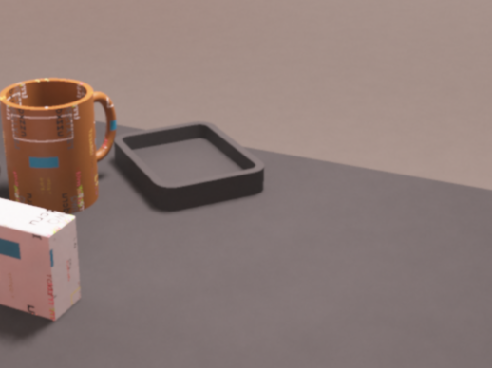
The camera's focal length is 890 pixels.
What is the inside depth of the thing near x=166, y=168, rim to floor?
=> Approximately 1.6cm.
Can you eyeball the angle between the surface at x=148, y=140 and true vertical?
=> Approximately 0 degrees.
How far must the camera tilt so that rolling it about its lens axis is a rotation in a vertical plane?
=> Approximately 25 degrees.
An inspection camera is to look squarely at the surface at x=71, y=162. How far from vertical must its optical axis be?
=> Approximately 90 degrees.
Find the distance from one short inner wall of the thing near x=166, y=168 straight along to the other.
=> Approximately 12.4cm.
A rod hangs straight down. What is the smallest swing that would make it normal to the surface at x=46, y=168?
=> Approximately 90 degrees.
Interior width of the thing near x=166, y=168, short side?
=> Approximately 9.5cm.
